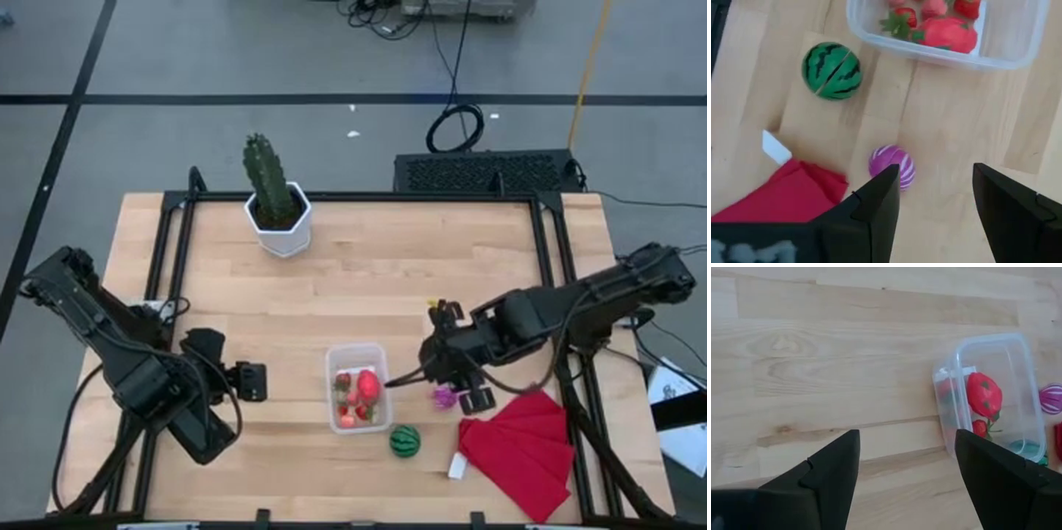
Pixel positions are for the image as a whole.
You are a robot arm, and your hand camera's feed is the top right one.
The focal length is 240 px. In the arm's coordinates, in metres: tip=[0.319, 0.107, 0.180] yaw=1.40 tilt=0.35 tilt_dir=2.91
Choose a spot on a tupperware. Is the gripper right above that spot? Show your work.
Tupperware: at (1000, 44)
Going straight down, the gripper lands at: (918, 145)
Offset right in the image ≈ 0.102 m
Offset up in the image ≈ 0.126 m
Image right, in the arm's axes = (cos(yaw), sin(yaw)) = (cos(1.40), sin(1.40)) = (0.170, 0.985)
Image up, in the arm's axes = (-sin(yaw), cos(yaw)) = (-0.985, 0.170)
Move = offset right · image right + offset up · image up = 0.102 · (0.170, 0.985) + 0.126 · (-0.985, 0.170) = (-0.107, 0.122) m
New position = tip + move = (0.319, 0.107) + (-0.107, 0.122) = (0.212, 0.229) m
Length of the move = √((-0.107)² + 0.122²) = 0.162 m
Lined up (within 0.02 m)? 0.162 ≥ 0.02, so no
